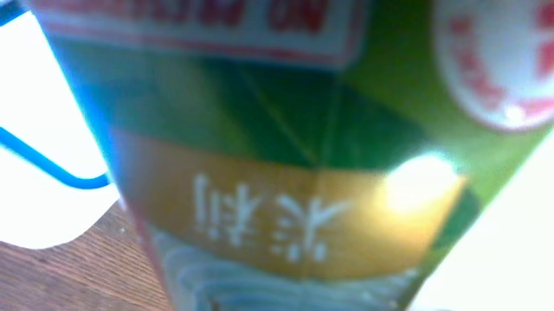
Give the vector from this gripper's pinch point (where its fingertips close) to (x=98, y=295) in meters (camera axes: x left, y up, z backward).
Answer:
(0.118, -0.060, -0.091)

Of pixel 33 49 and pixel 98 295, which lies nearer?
pixel 33 49

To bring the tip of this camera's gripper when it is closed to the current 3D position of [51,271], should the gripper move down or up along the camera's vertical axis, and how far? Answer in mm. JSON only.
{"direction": "down", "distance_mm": 36}

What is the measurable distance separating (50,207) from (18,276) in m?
0.070

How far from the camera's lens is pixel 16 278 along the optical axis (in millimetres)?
156

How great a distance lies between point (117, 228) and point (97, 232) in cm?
1.3

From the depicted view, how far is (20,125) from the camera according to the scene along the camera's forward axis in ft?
0.382

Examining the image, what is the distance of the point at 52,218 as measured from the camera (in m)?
0.127

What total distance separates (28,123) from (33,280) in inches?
4.02

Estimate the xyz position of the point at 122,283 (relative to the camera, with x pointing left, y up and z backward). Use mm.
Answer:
(109, -93, -200)

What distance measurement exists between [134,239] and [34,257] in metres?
0.060

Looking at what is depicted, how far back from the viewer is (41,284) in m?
0.164

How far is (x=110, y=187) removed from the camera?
139 millimetres

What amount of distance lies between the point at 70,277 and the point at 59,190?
0.086m

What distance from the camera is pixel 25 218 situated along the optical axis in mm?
127

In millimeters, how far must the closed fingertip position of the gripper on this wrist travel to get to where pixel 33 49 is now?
134

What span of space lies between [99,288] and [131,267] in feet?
0.077

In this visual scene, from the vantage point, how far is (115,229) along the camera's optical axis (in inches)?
7.96

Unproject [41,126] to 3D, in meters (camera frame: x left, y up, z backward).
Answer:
(0.102, 0.012, -0.122)

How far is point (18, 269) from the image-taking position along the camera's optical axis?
0.515 ft

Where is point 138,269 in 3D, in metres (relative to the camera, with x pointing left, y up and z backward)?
(0.103, -0.087, -0.210)

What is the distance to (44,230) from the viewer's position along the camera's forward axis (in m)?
0.131

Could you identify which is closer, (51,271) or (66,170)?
(66,170)
